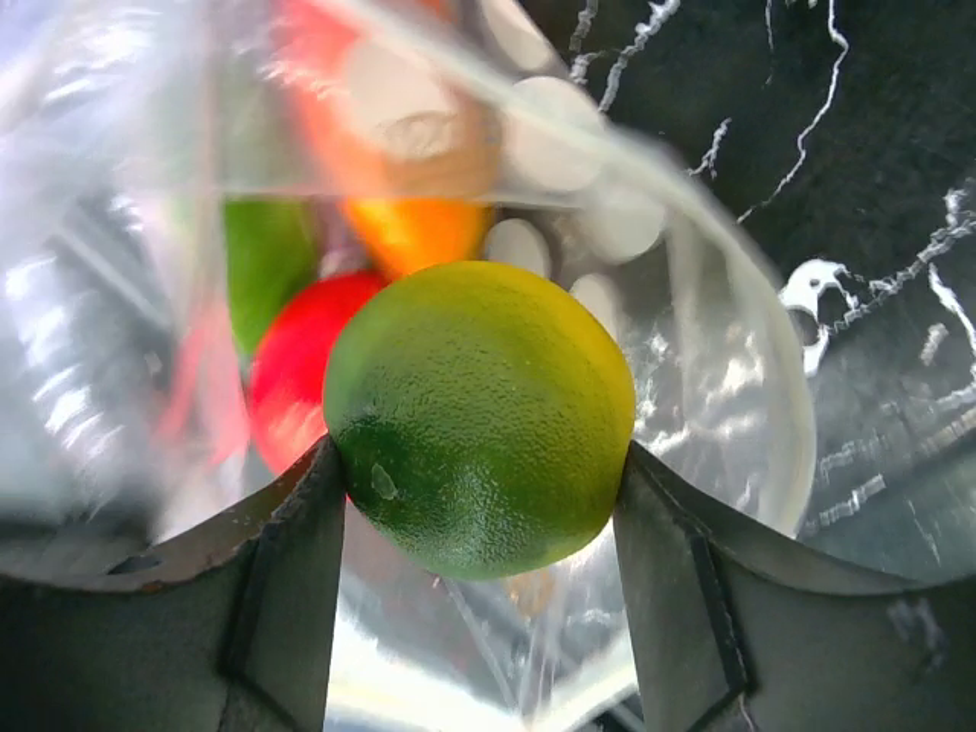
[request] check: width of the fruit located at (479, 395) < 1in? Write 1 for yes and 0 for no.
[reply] 0
